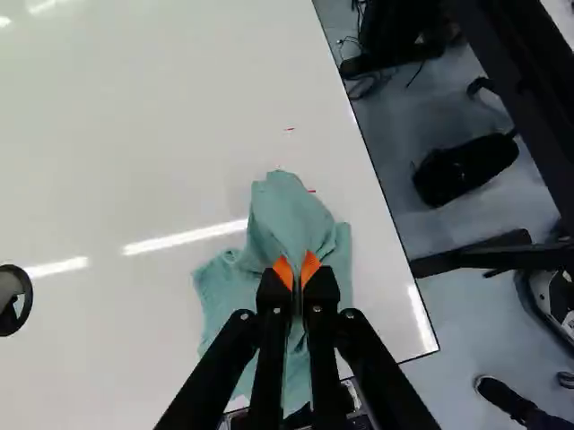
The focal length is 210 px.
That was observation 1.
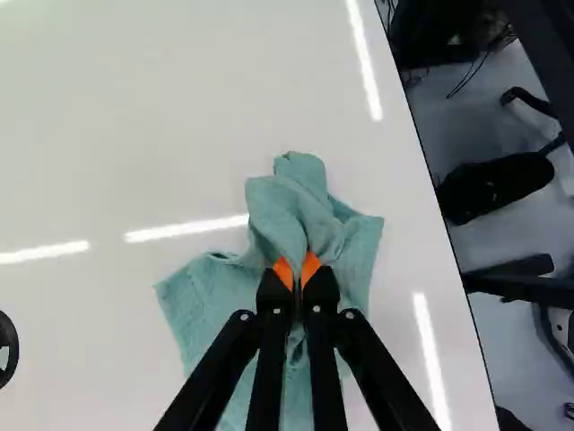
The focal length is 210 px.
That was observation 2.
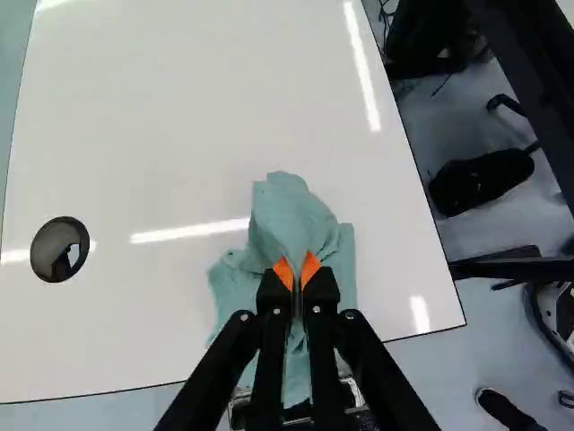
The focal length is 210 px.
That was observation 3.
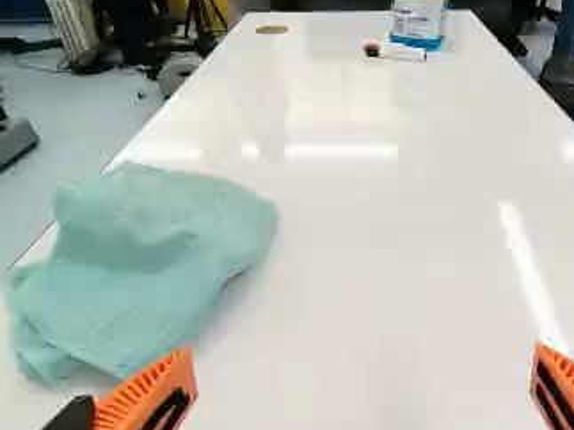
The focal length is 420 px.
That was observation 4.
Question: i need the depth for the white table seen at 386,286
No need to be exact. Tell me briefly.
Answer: Depth: 31 cm.

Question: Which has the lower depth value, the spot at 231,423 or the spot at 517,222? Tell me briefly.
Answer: That would be the spot at 231,423.

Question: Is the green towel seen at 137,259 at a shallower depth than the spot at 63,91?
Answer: Yes.

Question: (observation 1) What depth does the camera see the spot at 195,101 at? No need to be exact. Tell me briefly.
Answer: 29 cm or so.

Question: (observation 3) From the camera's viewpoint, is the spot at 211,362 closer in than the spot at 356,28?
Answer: Yes.

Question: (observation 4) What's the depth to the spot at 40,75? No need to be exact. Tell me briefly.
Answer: The camera is 341 cm from the spot at 40,75.

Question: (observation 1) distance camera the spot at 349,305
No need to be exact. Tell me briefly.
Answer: Roughly 24 cm from the viewpoint.

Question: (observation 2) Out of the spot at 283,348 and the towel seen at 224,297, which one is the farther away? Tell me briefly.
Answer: My answer is the towel seen at 224,297.

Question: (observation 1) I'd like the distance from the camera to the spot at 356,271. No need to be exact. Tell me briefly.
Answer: Roughly 25 cm from the viewpoint.

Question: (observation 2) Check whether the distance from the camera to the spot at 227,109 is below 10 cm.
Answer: No.

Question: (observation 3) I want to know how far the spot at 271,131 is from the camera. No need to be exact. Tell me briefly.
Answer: Around 31 cm.

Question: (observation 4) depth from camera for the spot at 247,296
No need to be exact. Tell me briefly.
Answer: It's roughly 32 cm from the lens.

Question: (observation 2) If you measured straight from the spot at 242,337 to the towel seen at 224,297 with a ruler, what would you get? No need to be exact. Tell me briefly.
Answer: 9 cm or so.

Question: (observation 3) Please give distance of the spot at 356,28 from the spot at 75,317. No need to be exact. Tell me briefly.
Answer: Around 58 cm.

